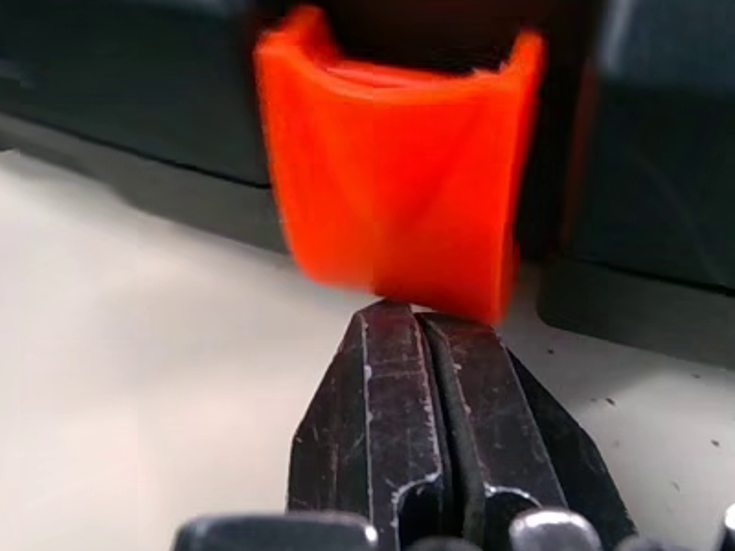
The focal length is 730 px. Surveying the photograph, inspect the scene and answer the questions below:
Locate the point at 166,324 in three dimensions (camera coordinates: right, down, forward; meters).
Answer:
(-0.035, 0.008, 0.124)

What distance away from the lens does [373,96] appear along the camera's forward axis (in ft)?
0.216

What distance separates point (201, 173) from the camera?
0.321ft

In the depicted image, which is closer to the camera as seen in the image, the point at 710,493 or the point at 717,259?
the point at 717,259

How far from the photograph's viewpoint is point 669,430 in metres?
0.101

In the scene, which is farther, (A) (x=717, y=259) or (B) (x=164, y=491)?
(B) (x=164, y=491)

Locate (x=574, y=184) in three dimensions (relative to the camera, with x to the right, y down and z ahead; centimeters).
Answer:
(2.1, -0.9, 7.2)

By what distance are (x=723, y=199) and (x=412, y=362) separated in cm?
3.4

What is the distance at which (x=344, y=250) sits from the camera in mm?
83

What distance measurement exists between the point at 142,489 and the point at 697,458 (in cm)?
8.2

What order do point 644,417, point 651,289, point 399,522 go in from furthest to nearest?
point 644,417 → point 651,289 → point 399,522

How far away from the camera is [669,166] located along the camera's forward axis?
0.066 metres

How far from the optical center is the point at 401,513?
0.059m

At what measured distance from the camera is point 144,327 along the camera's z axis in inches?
4.92

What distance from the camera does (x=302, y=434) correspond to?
7.1 centimetres

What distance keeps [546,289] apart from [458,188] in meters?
0.025

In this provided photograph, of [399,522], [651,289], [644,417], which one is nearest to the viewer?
[399,522]

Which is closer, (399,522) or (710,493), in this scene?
(399,522)

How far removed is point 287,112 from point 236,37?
1.0cm

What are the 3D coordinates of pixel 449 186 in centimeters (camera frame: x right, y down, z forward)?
(0.8, -0.9, 7.0)

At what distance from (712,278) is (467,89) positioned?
1.36 inches

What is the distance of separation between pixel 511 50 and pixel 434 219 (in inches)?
0.73

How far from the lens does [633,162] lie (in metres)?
0.067
